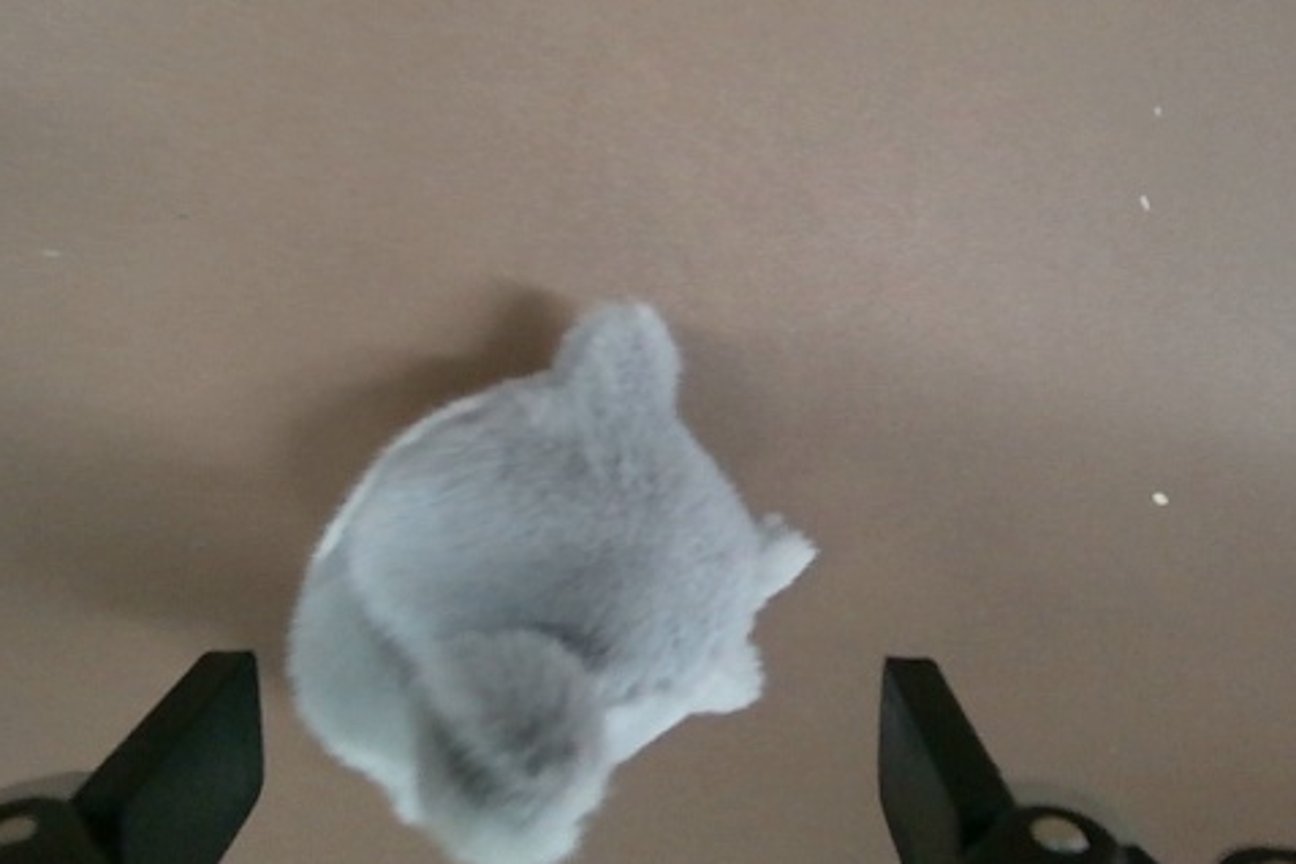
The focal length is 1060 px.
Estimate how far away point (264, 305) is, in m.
0.22
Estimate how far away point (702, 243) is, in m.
0.25
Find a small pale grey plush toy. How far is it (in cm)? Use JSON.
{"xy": [536, 593], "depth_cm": 18.5}
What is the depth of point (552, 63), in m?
0.23
